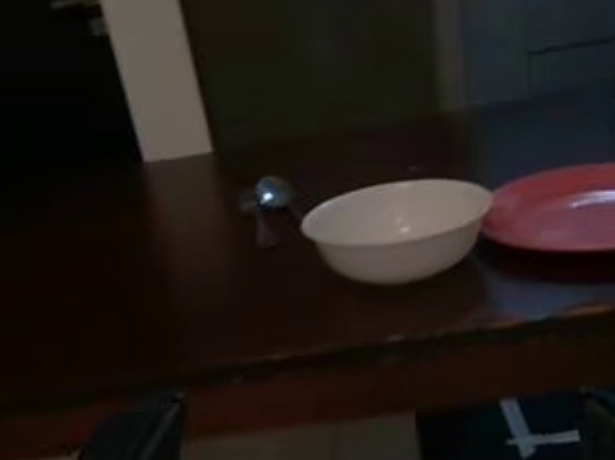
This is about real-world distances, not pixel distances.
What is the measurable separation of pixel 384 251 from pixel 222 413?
0.165m

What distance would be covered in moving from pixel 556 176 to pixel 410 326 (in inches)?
11.24

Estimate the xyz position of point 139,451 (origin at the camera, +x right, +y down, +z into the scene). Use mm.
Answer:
(-18, 24, 85)

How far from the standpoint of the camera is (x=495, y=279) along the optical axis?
590 millimetres

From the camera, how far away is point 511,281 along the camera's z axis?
58.1 centimetres

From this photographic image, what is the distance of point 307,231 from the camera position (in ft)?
2.137

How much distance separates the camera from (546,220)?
2.222 feet

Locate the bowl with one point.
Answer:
(396, 230)

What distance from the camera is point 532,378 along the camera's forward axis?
1.785 feet

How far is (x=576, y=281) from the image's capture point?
56.1cm

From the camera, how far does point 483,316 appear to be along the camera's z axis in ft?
1.768

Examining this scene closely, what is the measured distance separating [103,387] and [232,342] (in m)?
0.096

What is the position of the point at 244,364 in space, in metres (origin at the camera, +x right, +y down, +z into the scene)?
(-0.043, 0.092, 0.543)

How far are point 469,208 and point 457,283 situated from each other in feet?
0.304

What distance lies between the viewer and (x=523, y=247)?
2.026 feet
